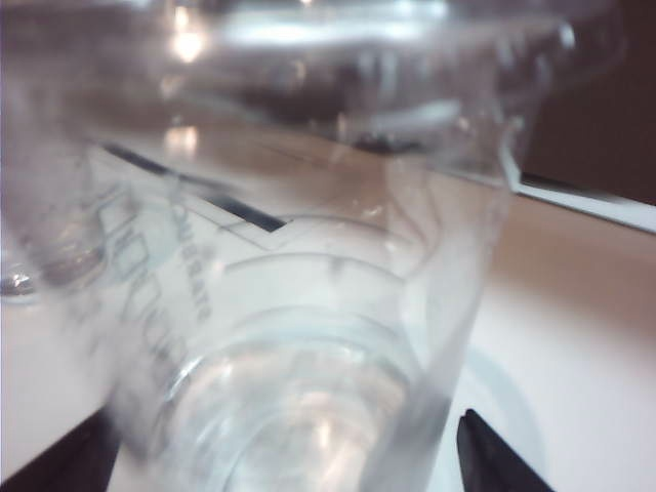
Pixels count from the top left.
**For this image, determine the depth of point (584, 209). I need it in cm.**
Approx. 30.5 cm

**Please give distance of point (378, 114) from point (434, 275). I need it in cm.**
Approx. 14.5 cm

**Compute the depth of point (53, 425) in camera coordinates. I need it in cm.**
Approx. 17.6 cm

